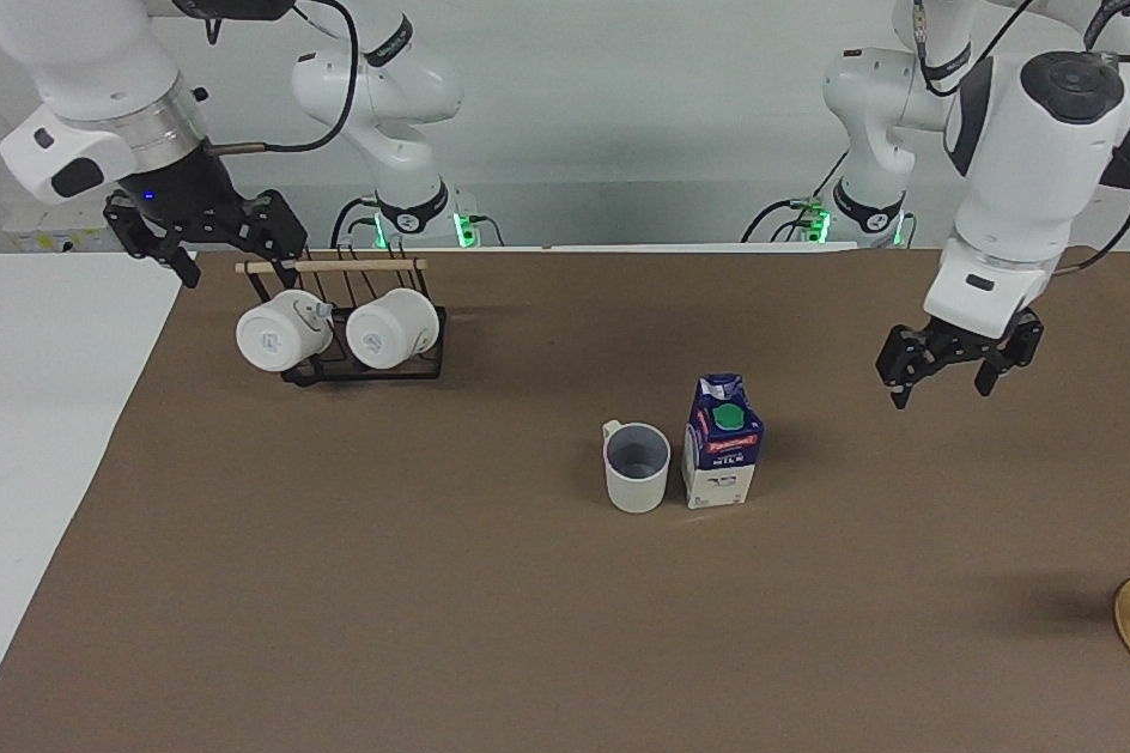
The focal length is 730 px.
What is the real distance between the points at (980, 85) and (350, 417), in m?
0.869
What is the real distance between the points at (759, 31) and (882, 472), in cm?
107.0
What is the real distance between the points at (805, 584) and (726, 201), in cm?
129.0
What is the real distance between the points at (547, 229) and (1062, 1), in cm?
149.4
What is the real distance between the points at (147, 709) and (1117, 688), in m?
1.090
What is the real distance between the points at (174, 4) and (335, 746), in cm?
71.0
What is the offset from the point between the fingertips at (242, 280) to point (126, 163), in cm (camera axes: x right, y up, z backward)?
1.6, 5.6, 18.0
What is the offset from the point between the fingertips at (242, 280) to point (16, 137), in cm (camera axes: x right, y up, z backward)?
-5.3, 7.1, 19.0
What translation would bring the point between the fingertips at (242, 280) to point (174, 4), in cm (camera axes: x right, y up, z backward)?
5.1, 16.9, 18.1
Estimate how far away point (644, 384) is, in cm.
108.6
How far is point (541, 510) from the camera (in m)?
0.961
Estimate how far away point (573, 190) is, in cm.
192.1
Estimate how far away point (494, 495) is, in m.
0.971
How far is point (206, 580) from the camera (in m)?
0.895
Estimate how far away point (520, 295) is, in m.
1.183
